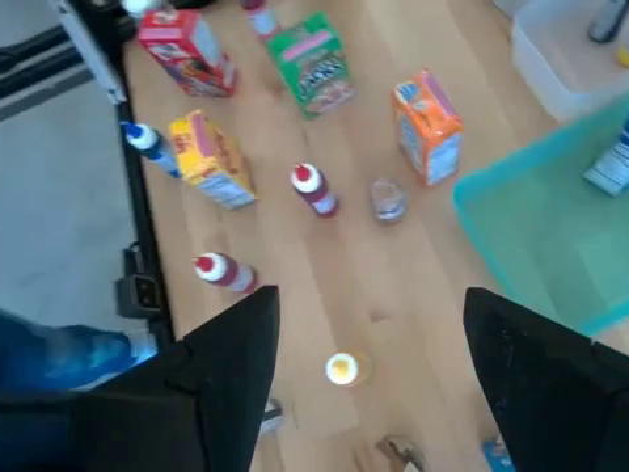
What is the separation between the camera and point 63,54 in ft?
2.282

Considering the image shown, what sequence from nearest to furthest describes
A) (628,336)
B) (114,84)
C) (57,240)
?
(628,336) → (114,84) → (57,240)

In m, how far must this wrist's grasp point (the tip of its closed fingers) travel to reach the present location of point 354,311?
0.385

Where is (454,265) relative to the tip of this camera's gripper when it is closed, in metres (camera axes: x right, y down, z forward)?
(0.141, 0.015, 0.362)

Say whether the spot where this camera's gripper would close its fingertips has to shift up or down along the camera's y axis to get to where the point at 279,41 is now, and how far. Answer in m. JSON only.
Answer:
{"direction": "up", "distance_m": 0.227}

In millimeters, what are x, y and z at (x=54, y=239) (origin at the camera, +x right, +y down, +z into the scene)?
(-1011, 13, 1703)

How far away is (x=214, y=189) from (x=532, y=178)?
1.190 feet

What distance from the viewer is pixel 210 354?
0.230 ft

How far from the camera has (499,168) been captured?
44.3 centimetres

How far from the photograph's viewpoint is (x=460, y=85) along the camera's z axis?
52.5cm

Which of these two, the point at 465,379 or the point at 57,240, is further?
the point at 57,240

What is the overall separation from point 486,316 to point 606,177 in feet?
1.411

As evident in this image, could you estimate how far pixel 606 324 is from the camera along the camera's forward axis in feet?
1.356

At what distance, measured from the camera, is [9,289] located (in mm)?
1693

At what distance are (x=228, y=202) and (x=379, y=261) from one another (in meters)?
0.198

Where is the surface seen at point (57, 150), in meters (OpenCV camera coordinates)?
(-1.072, -0.358, 1.821)

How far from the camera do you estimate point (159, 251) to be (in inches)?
22.68

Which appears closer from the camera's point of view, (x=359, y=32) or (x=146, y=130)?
(x=146, y=130)

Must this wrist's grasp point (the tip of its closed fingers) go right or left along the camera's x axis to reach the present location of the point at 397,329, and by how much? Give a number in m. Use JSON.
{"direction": "right", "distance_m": 0.076}

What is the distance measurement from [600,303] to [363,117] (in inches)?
13.59

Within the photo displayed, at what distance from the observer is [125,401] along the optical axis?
0.043 meters

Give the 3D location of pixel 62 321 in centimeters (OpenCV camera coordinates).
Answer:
(-91.9, 31.3, 159.6)

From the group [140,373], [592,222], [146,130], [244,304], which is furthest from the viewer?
[146,130]

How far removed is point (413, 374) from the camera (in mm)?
452

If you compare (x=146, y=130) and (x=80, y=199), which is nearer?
(x=146, y=130)

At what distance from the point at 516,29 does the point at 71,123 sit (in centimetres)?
187.6

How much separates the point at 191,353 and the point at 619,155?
0.442 m
